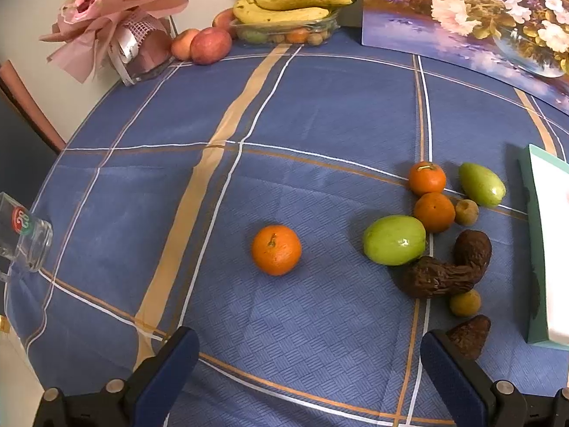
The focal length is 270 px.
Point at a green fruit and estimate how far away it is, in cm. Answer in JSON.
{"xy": [395, 239], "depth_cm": 18.3}
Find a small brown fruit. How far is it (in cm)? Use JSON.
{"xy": [465, 208], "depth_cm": 20.2}
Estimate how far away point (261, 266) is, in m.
0.196
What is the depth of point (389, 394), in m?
0.170
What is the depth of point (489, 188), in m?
0.195
